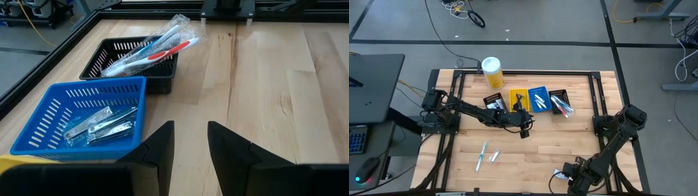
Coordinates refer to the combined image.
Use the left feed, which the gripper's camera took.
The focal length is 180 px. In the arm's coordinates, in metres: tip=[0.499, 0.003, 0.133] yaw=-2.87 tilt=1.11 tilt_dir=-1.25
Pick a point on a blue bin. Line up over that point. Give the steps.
Blue bin: pixel (71, 117)
Spot straight below the gripper: (196, 194)
Offset right in the picture ≈ -0.197 m
Offset up in the picture ≈ 0.118 m
Picture right, in the arm's axes = (cos(yaw), sin(yaw)) = (cos(-2.87), sin(-2.87)) = (-0.963, -0.268)
Picture up, in the arm's axes = (-sin(yaw), cos(yaw)) = (0.268, -0.963)
Move = offset right * picture right + offset up * picture up = -0.197 * (-0.963, -0.268) + 0.118 * (0.268, -0.963) = (0.221, -0.061) m
Target = tip + move = (0.499, 0.003) + (0.221, -0.061) = (0.720, -0.058) m
Distance to move = sqrt(0.221^2 + (-0.061)^2) = 0.229 m
Lined up already (within 0.02 m)? 0.229 >= 0.02, so no
